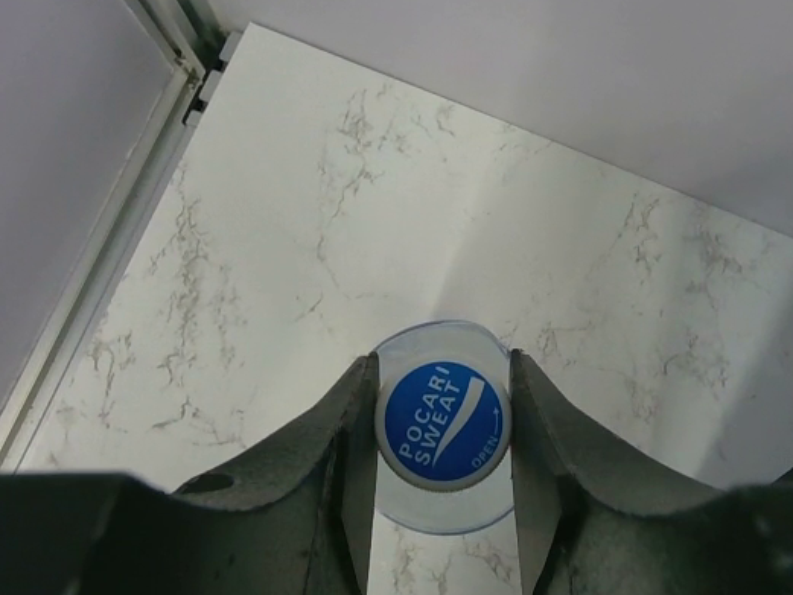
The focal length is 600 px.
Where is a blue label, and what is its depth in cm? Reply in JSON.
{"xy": [442, 423], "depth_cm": 12.3}
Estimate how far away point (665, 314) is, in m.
0.36
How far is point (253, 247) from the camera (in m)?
0.35
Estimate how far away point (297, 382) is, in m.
0.34
